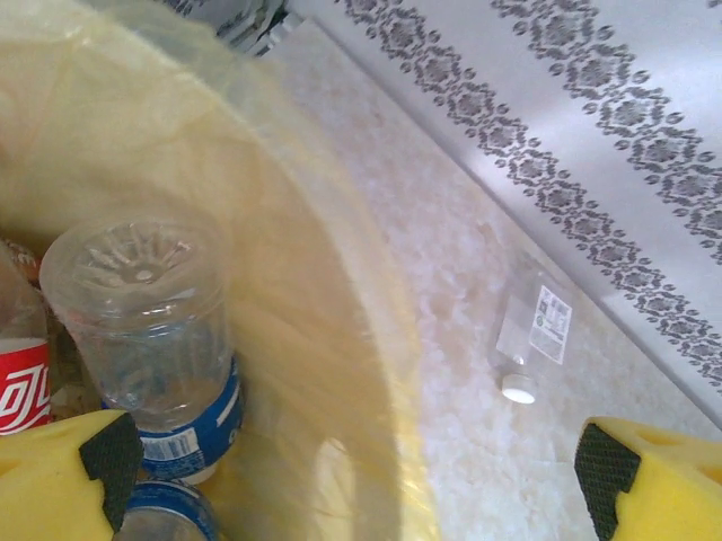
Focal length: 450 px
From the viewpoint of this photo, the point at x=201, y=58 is 13 centimeters away.
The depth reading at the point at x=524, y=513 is 52 centimeters.
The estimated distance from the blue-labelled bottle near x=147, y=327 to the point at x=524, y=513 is 53 centimeters.
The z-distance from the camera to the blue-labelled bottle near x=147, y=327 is 16 centimeters.
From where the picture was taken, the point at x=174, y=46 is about 13 centimeters away.
